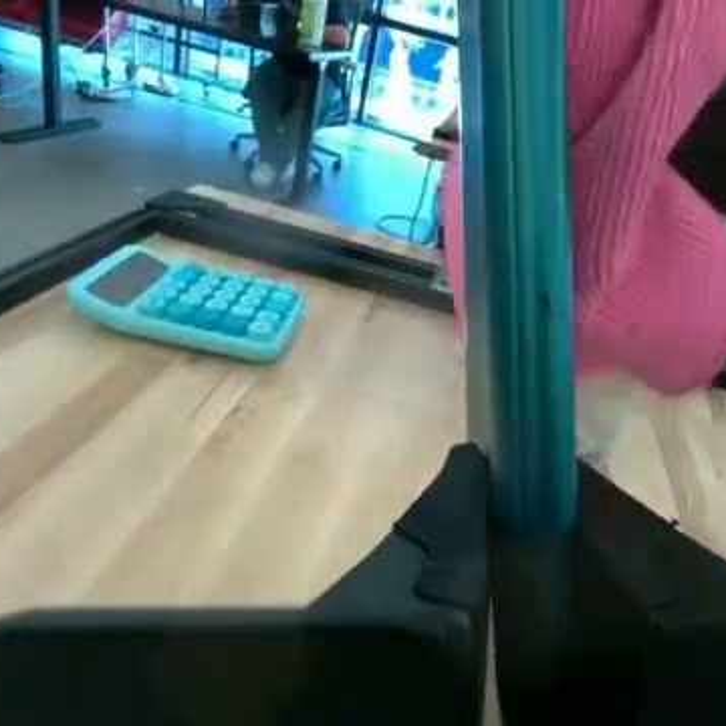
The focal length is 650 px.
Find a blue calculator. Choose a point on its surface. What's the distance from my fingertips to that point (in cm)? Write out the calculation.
Where the fingertips would meet: pixel (518, 482), depth ≈ 11.0 cm
Blue calculator: pixel (182, 303), depth ≈ 48.1 cm
Forward = object depth - fingertip depth = 48.1 - 11.0 = 37.1 cm
Right of the fingertips ≈ -21.4 cm
Down from the fingertips ≈ -6.7 cm
Distance = √(forward² + right² + down²) = √(37.1² + (-21.4)² + (-6.7)²) = 43.4 cm
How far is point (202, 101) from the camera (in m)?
4.282
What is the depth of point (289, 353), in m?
0.509
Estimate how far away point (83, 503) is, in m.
0.331
